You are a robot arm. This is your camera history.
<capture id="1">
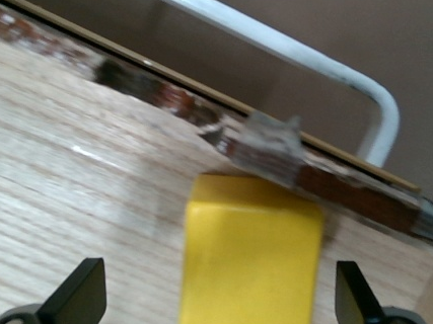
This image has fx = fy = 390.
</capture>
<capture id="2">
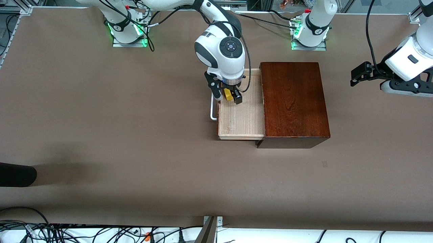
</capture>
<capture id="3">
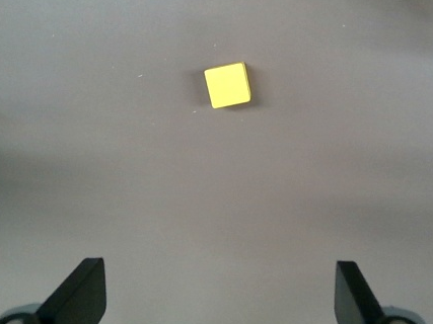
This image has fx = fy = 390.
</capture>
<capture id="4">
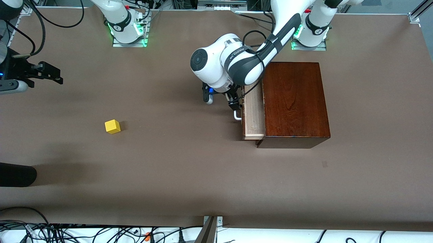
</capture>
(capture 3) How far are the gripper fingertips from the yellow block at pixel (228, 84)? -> Approx. 350 mm.
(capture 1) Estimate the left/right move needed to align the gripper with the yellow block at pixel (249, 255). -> Right 11 mm.
